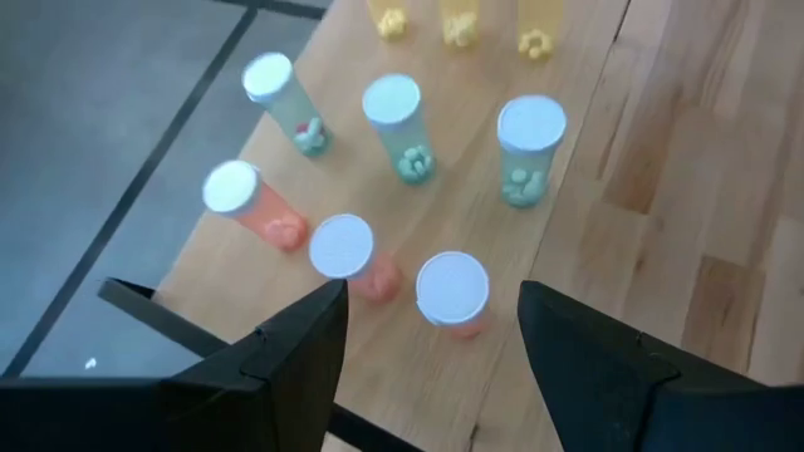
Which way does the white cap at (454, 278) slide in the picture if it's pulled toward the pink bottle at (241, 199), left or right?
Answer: left
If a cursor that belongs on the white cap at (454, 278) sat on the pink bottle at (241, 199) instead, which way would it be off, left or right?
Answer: left
